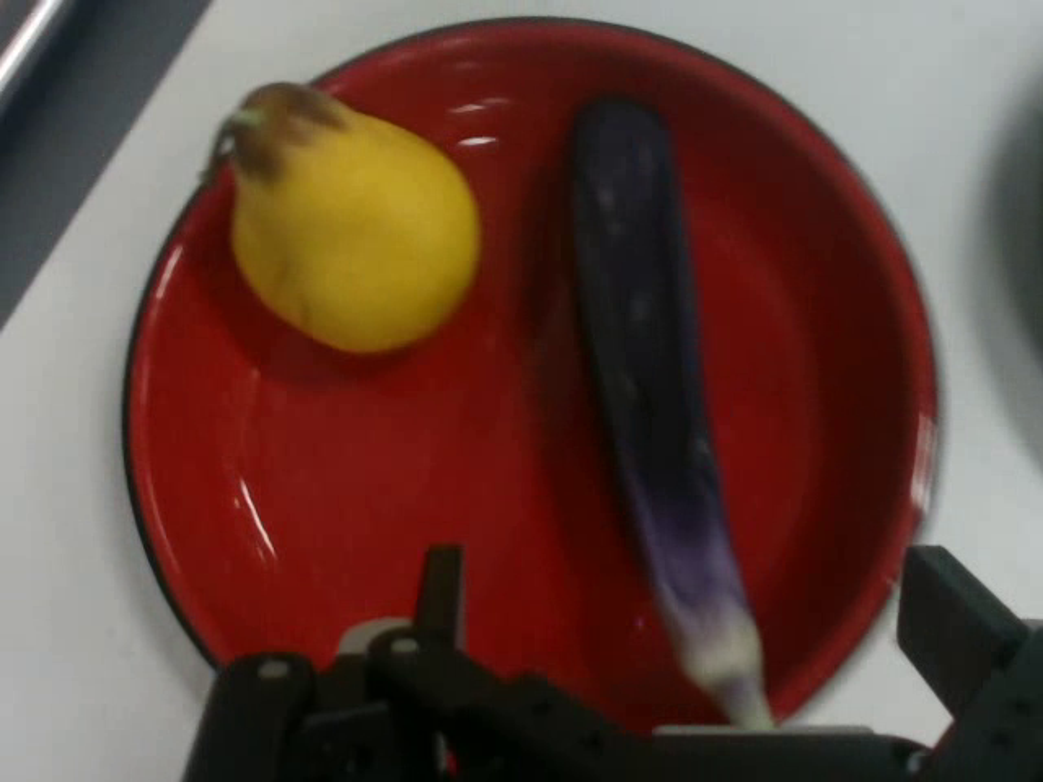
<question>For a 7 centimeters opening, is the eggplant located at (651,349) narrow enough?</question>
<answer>yes</answer>
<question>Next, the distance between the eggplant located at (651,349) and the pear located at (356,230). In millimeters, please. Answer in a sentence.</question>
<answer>The straight-line distance between the eggplant located at (651,349) and the pear located at (356,230) is 99 millimeters.</answer>
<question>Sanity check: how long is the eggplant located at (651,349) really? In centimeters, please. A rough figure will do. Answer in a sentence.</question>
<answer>In the real world, the longest dimension of the eggplant located at (651,349) is about 19 centimeters.</answer>
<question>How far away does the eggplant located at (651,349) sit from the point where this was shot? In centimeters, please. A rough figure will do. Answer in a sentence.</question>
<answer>The eggplant located at (651,349) appears at a camera distance of 31 centimeters.</answer>
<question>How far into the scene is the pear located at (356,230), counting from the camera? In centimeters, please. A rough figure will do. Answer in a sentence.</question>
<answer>The range from the camera to the pear located at (356,230) is 28 centimeters.</answer>
